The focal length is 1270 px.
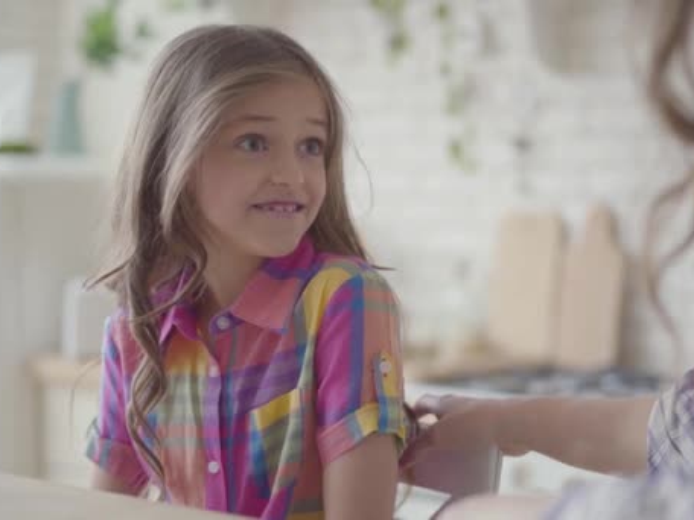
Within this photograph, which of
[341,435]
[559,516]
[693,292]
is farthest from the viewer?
[693,292]

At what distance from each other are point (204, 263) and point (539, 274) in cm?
184

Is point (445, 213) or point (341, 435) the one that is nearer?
point (341, 435)

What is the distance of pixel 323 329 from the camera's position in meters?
1.28

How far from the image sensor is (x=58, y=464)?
3.31 m

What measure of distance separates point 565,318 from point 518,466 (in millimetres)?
585

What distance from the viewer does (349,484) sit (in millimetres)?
1192

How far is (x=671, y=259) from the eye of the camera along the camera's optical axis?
2.07ft

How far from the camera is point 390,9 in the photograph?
329 centimetres

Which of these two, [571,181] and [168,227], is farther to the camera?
[571,181]

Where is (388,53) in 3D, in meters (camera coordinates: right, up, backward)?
(0.11, 0.54, -3.34)

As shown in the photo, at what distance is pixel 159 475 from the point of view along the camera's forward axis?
4.53ft

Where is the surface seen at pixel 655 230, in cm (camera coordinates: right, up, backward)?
(16, 2, -64)

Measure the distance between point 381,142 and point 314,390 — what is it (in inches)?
86.1

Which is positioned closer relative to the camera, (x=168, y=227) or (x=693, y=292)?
(x=168, y=227)

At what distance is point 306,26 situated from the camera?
11.4 ft

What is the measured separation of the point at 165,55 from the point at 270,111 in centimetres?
17

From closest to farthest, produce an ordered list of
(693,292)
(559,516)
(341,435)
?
(559,516)
(341,435)
(693,292)

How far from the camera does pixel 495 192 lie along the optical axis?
10.6 feet

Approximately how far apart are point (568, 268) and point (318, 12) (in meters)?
1.00

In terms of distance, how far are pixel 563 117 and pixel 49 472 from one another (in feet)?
5.29

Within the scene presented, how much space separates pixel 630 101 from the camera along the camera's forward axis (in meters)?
3.00

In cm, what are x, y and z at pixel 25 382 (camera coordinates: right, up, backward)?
(-83, -32, -332)
